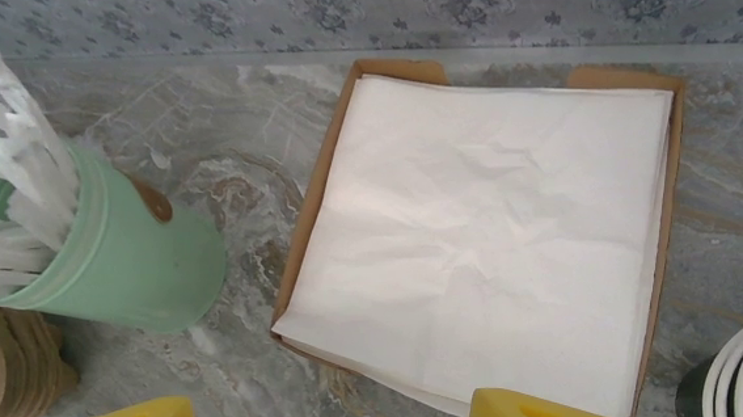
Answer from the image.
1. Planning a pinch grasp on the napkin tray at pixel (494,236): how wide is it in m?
0.217 m
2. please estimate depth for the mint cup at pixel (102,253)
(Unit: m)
0.303 m
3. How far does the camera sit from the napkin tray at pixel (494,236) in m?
0.314 m
